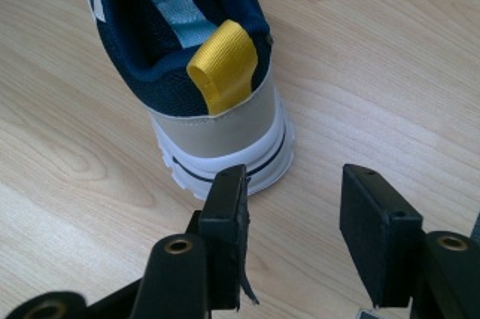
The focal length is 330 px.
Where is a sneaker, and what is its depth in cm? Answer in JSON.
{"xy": [203, 118], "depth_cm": 13.8}
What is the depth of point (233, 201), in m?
0.084
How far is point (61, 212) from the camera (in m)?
0.201
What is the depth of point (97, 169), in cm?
20.7
